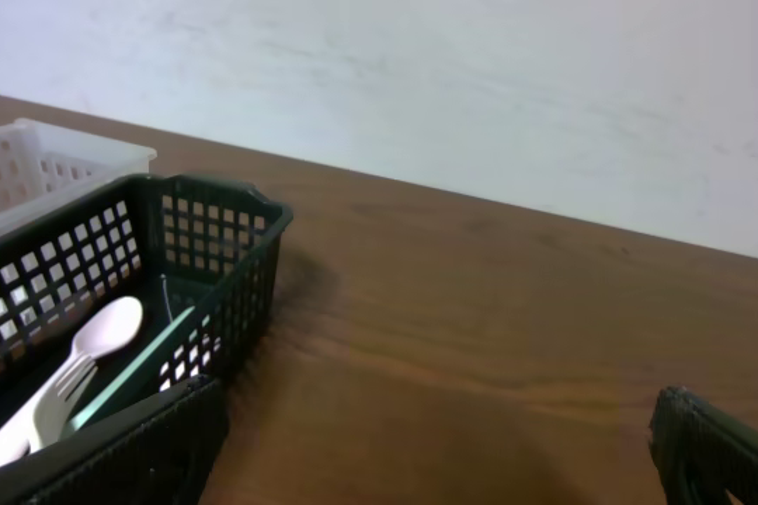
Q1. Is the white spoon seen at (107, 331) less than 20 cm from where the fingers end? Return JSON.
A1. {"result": false}

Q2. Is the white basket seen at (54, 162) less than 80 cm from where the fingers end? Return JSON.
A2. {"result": true}

